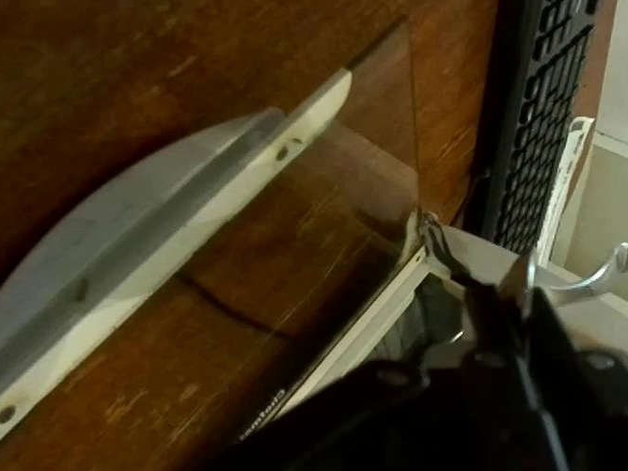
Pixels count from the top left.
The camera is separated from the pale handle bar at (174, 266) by 23.5 cm.
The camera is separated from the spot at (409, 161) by 40.1 cm.
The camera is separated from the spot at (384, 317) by 39.2 cm.
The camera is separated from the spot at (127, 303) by 22.5 cm.
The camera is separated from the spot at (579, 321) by 35.5 cm.
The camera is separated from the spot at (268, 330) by 37.0 cm.
